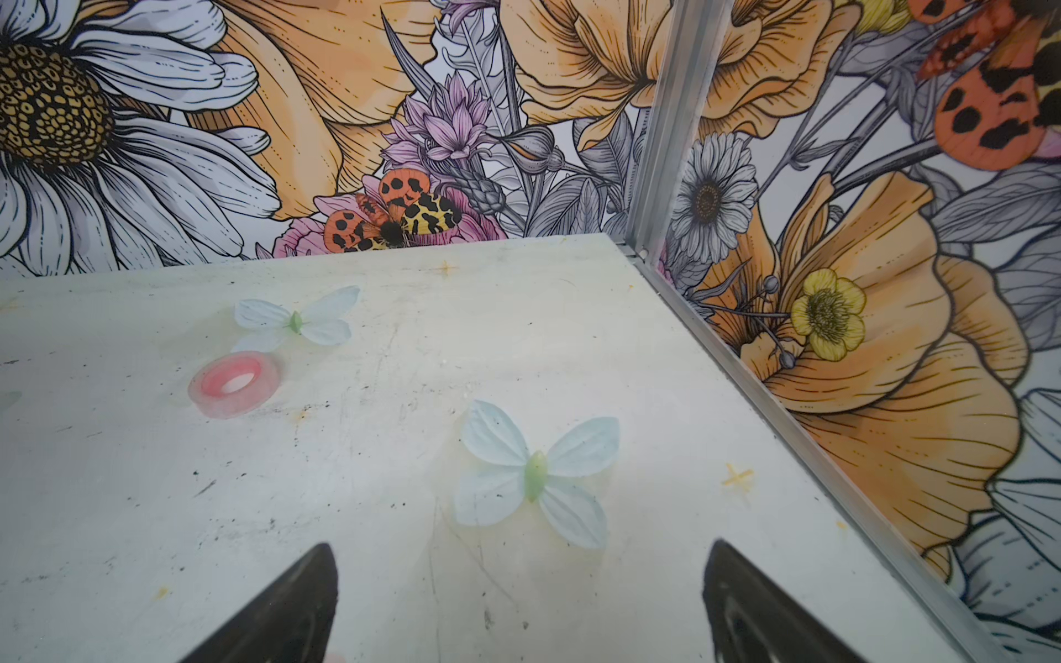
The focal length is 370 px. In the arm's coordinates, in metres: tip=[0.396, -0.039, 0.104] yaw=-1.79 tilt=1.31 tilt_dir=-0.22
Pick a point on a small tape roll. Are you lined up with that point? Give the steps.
Small tape roll: at (219, 404)
Going straight down, the gripper lands at: (511, 661)
Offset right in the image ≈ -0.199 m
Offset up in the image ≈ 0.132 m
Image right, in the arm's axes = (cos(yaw), sin(yaw)) = (cos(-1.79), sin(-1.79)) = (-0.217, -0.976)
Image up, in the arm's axes = (-sin(yaw), cos(yaw)) = (0.976, -0.217)
Move = offset right · image right + offset up · image up = -0.199 · (-0.217, -0.976) + 0.132 · (0.976, -0.217) = (0.172, 0.166) m
Goal = tip + move = (0.396, -0.039) + (0.172, 0.166) = (0.568, 0.127) m
Distance to move = √(0.172² + 0.166²) = 0.239 m
Lined up (within 0.02 m)? 0.239 ≥ 0.02, so no
